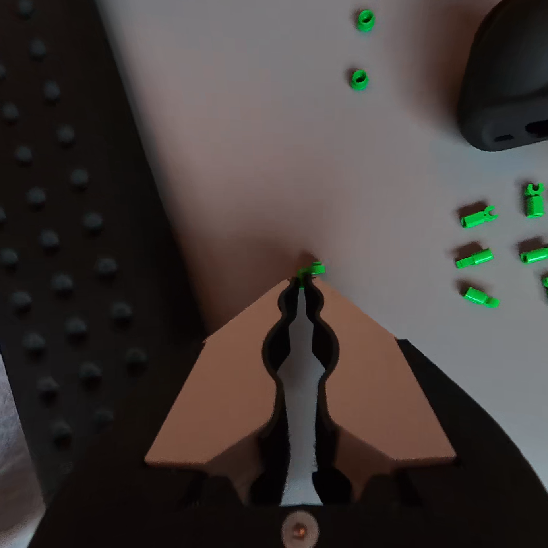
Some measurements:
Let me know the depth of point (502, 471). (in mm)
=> About 53 mm from the camera.
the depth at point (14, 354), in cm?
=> Maybe 16.2 cm.
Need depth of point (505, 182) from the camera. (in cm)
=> The depth is 13.9 cm.
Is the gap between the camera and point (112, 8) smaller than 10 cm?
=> No.
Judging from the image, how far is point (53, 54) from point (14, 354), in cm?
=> roughly 14.2 cm
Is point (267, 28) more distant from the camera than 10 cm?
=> Yes.
